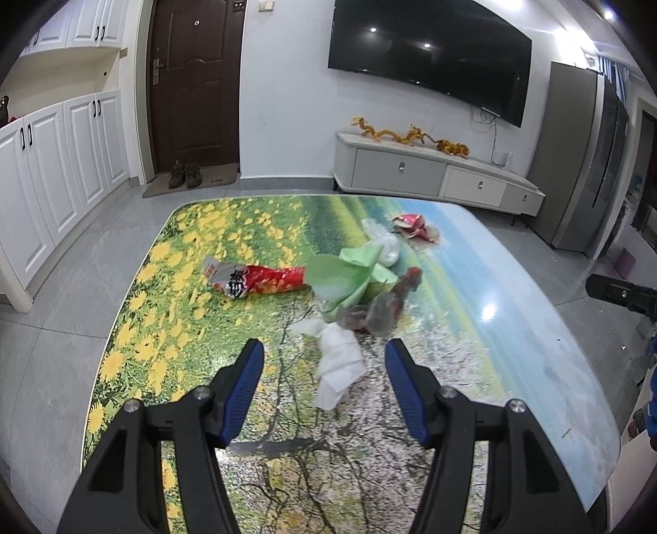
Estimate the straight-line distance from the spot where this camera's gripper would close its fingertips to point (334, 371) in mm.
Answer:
55

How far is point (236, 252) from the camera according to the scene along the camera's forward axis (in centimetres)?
29.9

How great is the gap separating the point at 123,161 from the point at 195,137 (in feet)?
2.271

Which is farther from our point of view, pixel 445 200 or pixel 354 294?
pixel 445 200

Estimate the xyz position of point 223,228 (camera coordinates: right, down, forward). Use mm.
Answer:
(-147, -69, 339)

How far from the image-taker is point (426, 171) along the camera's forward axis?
1.314 metres

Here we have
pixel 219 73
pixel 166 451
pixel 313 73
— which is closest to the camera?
pixel 166 451

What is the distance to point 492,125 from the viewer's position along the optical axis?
1358 mm

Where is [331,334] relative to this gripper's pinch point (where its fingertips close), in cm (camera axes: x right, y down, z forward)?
(0.5, 1.0, 5.9)

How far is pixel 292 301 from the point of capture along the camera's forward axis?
24.7 centimetres

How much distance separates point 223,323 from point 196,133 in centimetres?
219.6

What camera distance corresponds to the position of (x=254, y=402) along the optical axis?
0.548 feet

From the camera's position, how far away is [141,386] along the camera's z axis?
157 mm

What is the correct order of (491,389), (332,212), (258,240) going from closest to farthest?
(491,389) < (258,240) < (332,212)

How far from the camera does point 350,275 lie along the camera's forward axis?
0.711 feet

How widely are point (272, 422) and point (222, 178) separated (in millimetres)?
1900

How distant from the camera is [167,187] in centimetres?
159.6

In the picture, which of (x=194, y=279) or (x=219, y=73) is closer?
(x=194, y=279)

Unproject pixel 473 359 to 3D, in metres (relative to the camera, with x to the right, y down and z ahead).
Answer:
(0.144, 0.081, 0.206)

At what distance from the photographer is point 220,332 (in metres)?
0.211

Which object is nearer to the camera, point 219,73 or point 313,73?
point 313,73

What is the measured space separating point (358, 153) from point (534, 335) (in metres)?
1.214

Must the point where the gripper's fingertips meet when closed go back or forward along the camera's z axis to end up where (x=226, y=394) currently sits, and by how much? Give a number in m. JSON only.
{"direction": "back", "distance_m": 0.056}

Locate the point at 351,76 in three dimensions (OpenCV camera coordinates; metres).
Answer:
(0.151, -1.176, 1.136)

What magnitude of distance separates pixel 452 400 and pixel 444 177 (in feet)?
5.245

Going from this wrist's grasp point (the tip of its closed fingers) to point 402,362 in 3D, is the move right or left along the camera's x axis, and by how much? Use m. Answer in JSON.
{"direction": "right", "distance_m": 0.032}

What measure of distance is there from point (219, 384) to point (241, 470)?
104 mm
